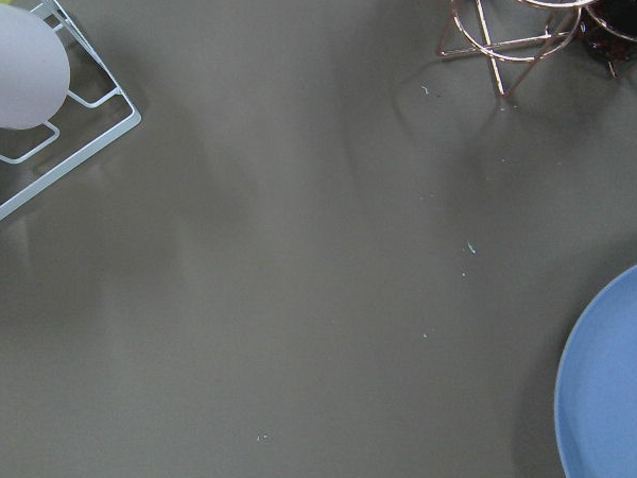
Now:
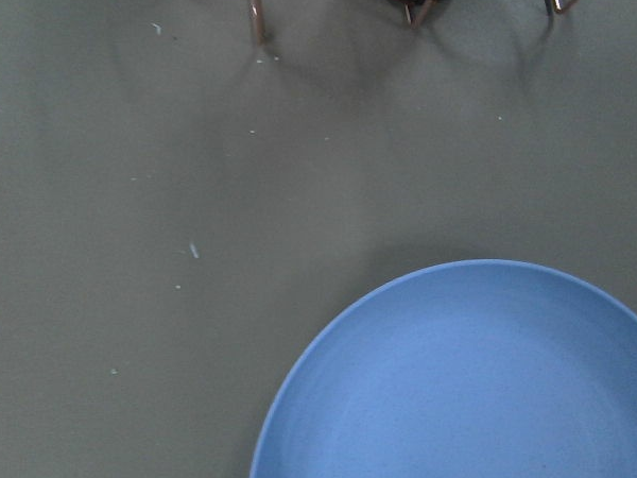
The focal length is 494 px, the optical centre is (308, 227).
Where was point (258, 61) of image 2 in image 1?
[501, 109]
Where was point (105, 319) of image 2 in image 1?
[412, 299]
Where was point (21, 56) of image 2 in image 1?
[332, 116]
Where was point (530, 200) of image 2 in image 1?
out of view
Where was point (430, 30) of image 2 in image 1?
[629, 79]
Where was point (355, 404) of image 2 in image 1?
[606, 357]
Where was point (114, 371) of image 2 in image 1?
[422, 337]
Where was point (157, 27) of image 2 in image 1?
[425, 88]
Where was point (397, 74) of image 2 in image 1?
[607, 113]
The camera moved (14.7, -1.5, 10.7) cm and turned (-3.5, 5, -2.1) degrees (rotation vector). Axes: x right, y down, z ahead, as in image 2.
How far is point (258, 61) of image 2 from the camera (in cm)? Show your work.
Same point in image 1: (501, 109)
Lens distortion: small
Corrected for the turn = (501, 109) rotated by (3.5, -5, 2.1) degrees = (460, 87)
Shift in x = 460 - 258 = 202 px
Pixels from centre = 460 - 308 = 152 px
Depth = (focal length × move right - pixels from centre × move ahead) / shift = (494 × 14.7 - 152 × 10.7) / 202 = (7261.8 - 1626.4) / 202 = 5635.4 / 202 = 27.9 cm
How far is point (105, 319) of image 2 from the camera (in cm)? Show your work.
Same point in image 1: (412, 299)
Lens distortion: small
Corrected for the turn = (412, 299) rotated by (3.5, -5, 2.1) degrees = (365, 271)
Shift in x = 365 - 105 = 260 px
Pixels from centre = 365 - 308 = 57 px
Depth = (focal length × move right - pixels from centre × move ahead) / shift = (494 × 14.7 - 57 × 10.7) / 260 = (7261.8 - 609.9) / 260 = 6651.9 / 260 = 25.6 cm
